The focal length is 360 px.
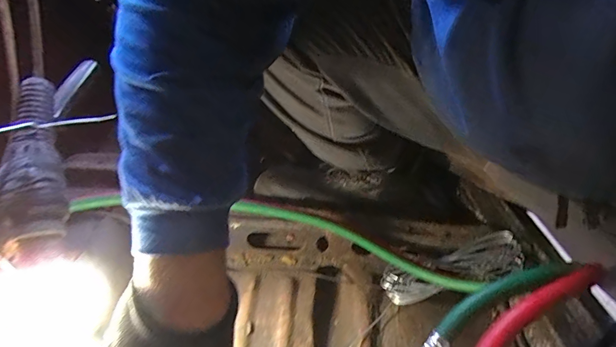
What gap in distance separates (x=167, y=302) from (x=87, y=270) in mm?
208

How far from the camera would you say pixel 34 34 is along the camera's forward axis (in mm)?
381

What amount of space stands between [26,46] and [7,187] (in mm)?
150

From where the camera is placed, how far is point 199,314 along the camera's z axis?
0.273 meters

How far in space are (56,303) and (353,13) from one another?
42.5 centimetres

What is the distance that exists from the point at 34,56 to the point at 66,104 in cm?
5.6

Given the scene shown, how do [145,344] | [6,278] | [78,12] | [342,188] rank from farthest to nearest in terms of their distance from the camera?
1. [342,188]
2. [78,12]
3. [6,278]
4. [145,344]

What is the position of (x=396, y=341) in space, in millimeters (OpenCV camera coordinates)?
(115, 219, 476)

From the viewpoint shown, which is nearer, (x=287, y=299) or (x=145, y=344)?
(x=145, y=344)

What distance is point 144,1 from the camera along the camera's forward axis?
24.6cm

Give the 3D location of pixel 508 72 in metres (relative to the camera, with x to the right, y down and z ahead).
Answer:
(0.140, -0.071, 0.255)

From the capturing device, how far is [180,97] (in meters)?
0.251

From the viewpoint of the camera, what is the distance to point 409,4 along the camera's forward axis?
1.201 ft

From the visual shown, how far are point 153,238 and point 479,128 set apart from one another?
0.273 metres

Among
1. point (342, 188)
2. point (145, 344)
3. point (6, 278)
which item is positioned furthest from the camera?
point (342, 188)

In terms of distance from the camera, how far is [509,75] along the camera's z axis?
0.256 m

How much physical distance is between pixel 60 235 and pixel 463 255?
49.9 cm

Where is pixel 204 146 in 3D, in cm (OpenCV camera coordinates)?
(-7.4, -1.9, 26.1)

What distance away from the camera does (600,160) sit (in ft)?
0.824

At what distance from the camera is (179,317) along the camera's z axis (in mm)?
271

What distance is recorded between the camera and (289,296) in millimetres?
497

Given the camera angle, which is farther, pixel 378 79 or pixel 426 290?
pixel 426 290

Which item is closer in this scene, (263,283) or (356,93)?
(356,93)
